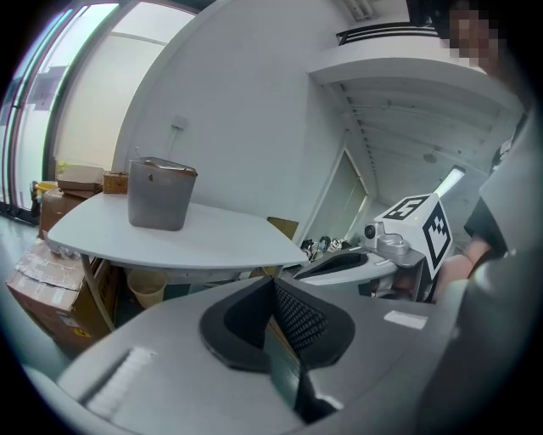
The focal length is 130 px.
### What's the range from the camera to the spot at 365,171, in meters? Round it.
3.01 meters

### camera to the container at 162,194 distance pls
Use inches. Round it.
15 inches

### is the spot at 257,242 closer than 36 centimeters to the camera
no

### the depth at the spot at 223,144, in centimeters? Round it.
89 centimeters

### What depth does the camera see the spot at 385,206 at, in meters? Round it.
4.31 meters

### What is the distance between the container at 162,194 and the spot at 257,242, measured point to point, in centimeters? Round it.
50 centimeters

